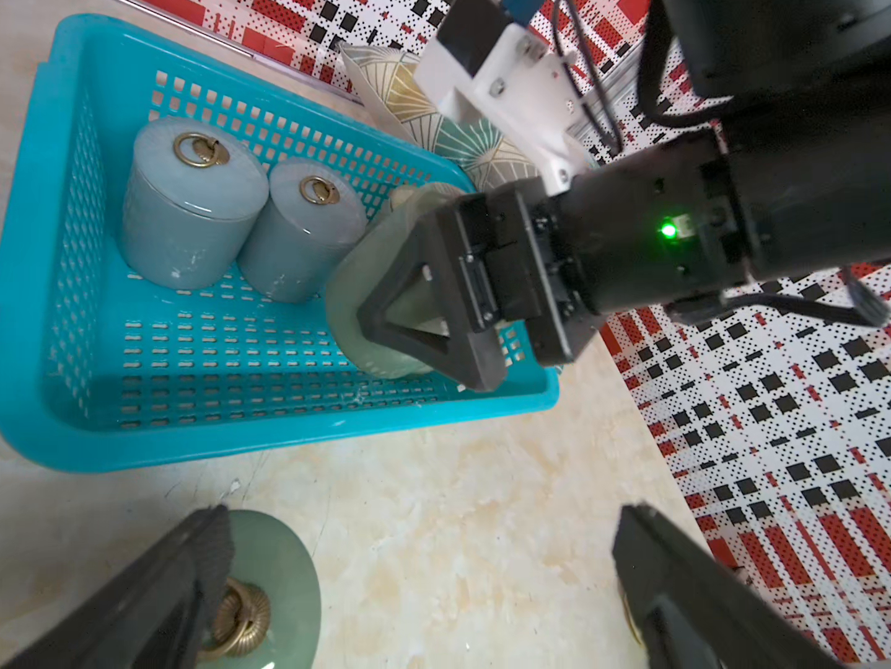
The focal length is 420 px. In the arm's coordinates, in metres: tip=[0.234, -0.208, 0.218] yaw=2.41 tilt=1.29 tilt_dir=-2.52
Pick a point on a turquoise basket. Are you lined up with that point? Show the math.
Turquoise basket: at (136, 372)
Spot straight below the gripper: (247, 602)
Offset right in the image ≈ -0.072 m
Offset up in the image ≈ 0.118 m
Image right, in the arm's axes = (cos(yaw), sin(yaw)) = (cos(2.41), sin(2.41)) = (-0.744, 0.668)
Image up, in the arm's axes = (-sin(yaw), cos(yaw)) = (-0.668, -0.744)
Move = offset right · image right + offset up · image up = -0.072 · (-0.744, 0.668) + 0.118 · (-0.668, -0.744) = (-0.025, -0.136) m
New position = tip + move = (0.234, -0.208) + (-0.025, -0.136) = (0.209, -0.344) m
Distance to move = √((-0.025)² + (-0.136)²) = 0.138 m
Lined up (within 0.02 m)? 0.138 ≥ 0.02, so no
